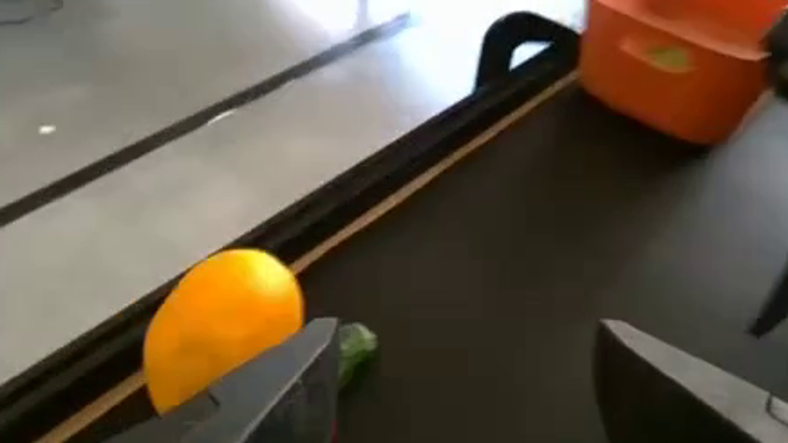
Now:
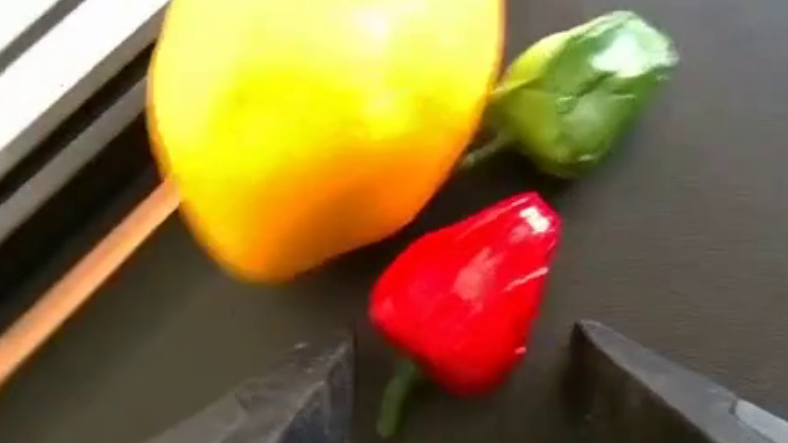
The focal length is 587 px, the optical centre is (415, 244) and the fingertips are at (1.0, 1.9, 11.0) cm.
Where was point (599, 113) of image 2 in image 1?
[341, 366]
